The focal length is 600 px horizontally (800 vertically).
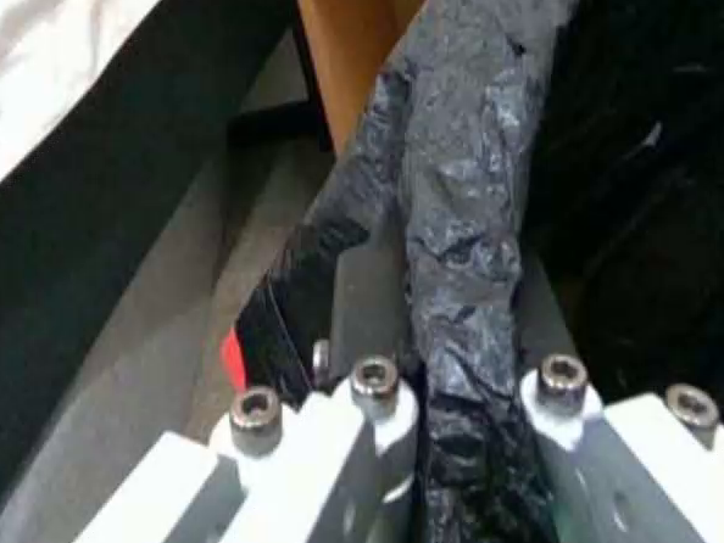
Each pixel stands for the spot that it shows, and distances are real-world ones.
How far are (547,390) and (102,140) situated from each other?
373 mm

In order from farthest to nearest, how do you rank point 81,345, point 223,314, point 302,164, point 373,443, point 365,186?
point 302,164, point 223,314, point 81,345, point 365,186, point 373,443

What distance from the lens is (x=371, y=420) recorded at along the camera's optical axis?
0.096m

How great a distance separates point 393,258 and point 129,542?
0.065m

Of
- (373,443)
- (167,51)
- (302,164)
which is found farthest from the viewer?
(302,164)

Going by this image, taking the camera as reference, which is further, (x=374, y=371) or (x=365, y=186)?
(x=365, y=186)

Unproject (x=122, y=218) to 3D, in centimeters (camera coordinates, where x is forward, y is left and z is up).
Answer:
(42.5, 17.0, 2.9)

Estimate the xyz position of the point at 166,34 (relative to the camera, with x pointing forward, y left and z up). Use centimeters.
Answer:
(47.3, 15.6, 14.3)

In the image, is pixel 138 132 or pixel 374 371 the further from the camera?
pixel 138 132

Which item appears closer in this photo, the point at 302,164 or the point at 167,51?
the point at 167,51

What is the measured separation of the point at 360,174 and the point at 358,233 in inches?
0.43

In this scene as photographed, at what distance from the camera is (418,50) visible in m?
0.132

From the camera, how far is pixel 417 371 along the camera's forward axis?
0.336ft

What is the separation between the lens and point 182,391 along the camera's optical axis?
57.2 centimetres

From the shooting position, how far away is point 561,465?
0.093 meters

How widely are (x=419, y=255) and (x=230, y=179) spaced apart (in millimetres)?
846

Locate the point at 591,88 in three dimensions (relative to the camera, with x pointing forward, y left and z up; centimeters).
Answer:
(16.3, -6.4, 3.8)

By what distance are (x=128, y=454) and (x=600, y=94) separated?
15.63 inches

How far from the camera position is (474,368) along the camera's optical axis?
9.7 cm

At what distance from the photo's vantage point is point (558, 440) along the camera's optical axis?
0.093 meters

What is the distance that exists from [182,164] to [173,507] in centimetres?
45.6

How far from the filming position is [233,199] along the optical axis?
2.868 feet

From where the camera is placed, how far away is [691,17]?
0.160m
